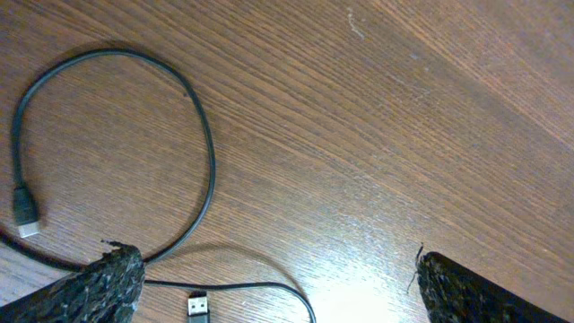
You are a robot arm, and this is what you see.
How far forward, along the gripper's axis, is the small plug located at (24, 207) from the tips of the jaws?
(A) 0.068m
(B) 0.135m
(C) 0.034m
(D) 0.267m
(A)
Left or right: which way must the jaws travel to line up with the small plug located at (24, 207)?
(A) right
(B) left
(B)
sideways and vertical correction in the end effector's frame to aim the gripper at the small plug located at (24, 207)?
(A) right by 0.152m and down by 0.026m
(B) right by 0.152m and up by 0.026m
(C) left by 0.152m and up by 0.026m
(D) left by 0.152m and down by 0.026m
(D)
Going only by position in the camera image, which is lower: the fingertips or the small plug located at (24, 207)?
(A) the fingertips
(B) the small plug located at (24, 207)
(A)
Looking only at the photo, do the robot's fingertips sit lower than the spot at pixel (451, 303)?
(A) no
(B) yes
(A)
